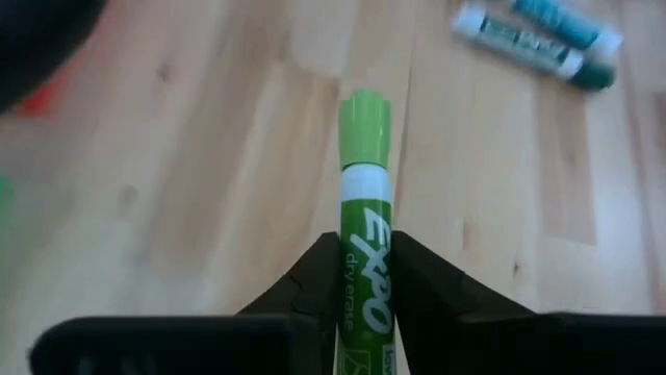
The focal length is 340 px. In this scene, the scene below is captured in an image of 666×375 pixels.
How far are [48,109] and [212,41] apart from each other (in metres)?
0.095

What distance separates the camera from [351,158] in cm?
10.2

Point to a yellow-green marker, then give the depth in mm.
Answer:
[364,273], 88 mm

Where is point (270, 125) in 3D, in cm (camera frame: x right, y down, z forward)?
(-3.8, -3.8, 19.5)

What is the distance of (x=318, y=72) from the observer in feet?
0.694

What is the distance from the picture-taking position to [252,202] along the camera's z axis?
7.05 inches

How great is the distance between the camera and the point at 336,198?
0.188m

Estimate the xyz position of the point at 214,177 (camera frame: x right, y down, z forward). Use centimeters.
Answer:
(-6.4, -0.7, 18.0)

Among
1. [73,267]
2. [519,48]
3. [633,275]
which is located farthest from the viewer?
[519,48]

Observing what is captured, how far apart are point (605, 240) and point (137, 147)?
0.925 feet

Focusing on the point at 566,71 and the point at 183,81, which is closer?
the point at 183,81

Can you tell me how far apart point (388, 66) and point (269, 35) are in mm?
80

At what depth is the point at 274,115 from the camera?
0.197 m

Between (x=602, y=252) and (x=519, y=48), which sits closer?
(x=602, y=252)

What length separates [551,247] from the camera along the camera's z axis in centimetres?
20.2

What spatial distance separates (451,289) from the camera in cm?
6.8

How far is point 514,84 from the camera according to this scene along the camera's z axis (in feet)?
0.778

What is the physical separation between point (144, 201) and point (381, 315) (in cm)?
14.0
